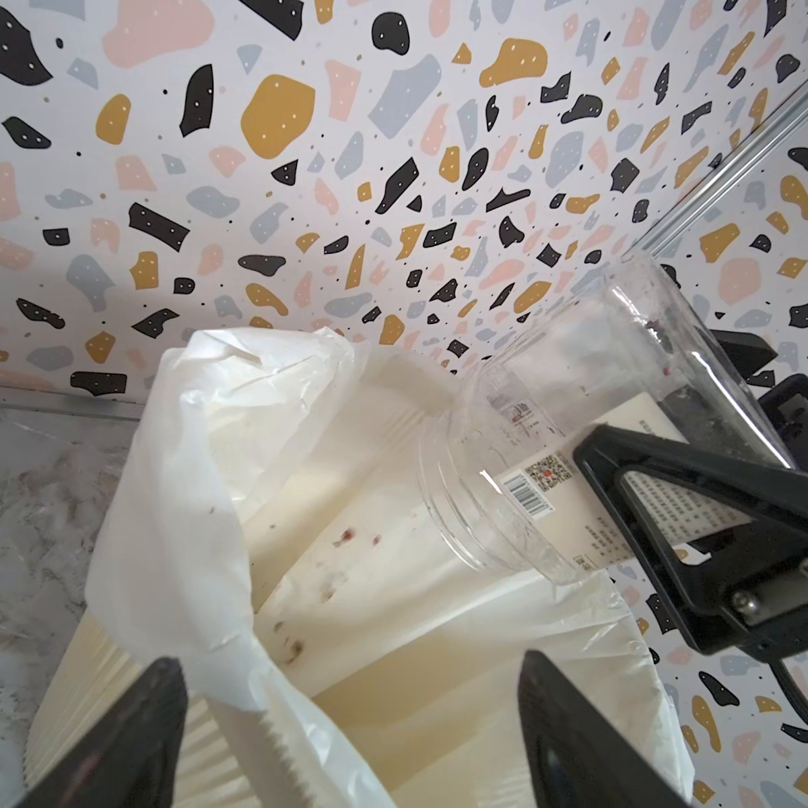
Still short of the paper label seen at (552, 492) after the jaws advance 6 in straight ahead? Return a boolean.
false
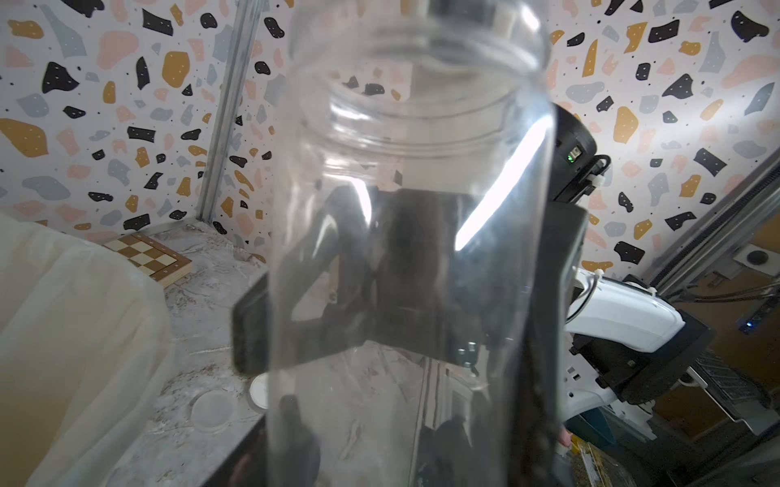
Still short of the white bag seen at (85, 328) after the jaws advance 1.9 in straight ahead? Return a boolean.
true
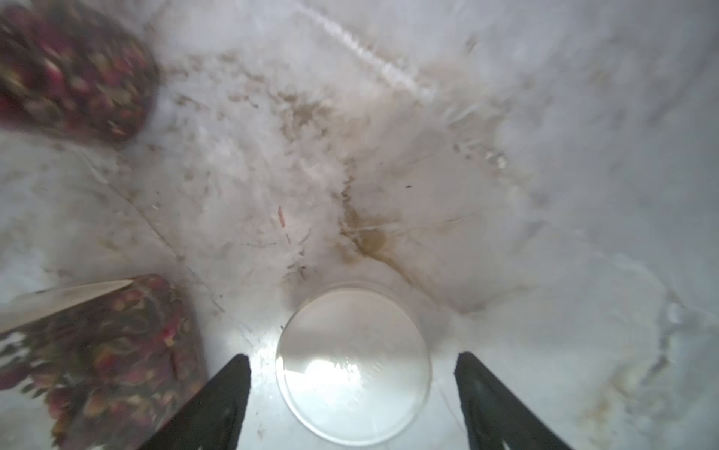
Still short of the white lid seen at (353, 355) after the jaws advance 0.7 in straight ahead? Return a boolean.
false
